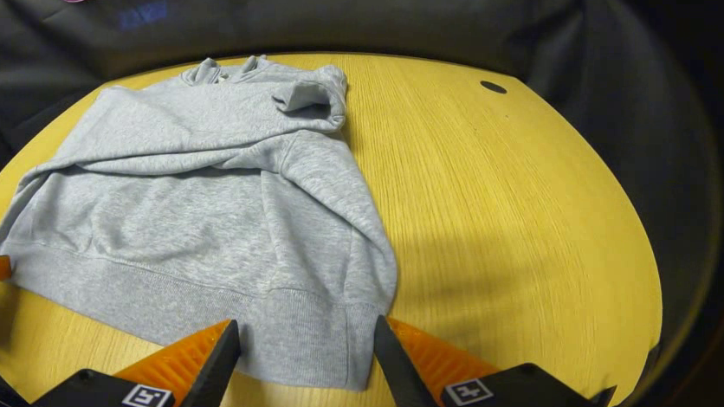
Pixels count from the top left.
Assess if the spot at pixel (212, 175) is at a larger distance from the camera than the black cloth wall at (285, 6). no
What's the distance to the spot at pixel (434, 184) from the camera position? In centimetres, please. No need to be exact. 23 centimetres
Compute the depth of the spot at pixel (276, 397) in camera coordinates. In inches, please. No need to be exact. 4 inches
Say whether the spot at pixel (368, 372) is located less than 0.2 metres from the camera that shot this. yes
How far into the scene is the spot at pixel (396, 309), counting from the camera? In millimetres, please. 151 millimetres
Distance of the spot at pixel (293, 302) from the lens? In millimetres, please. 134 millimetres
